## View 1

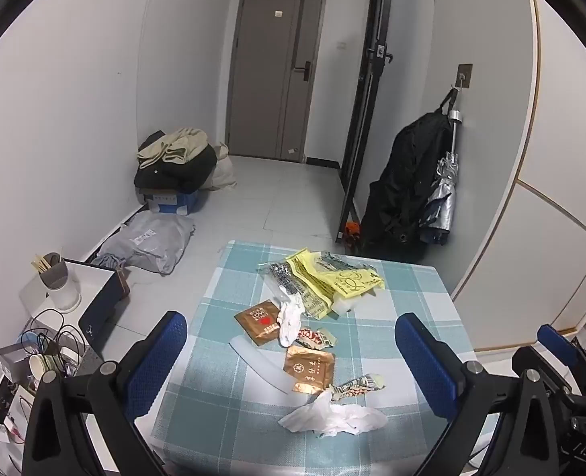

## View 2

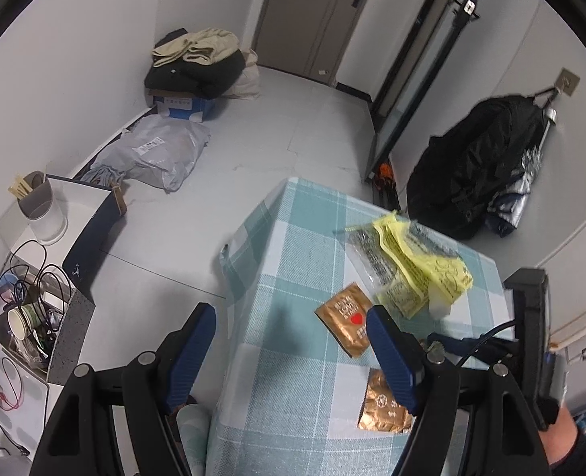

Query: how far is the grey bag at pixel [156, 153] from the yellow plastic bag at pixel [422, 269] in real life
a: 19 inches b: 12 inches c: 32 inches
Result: c
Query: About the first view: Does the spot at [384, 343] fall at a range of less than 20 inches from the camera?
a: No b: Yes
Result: b
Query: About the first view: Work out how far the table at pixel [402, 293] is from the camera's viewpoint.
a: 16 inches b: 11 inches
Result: a
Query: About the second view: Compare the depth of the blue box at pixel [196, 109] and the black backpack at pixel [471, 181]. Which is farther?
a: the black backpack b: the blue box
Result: b
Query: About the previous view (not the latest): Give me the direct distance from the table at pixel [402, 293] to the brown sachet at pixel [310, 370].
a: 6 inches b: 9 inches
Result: b
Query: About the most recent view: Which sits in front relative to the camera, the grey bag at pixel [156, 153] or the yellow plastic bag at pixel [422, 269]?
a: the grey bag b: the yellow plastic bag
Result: b
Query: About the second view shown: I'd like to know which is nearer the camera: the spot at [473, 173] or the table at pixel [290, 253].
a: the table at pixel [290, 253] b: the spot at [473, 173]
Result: a
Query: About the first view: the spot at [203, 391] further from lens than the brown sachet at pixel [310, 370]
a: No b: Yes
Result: a
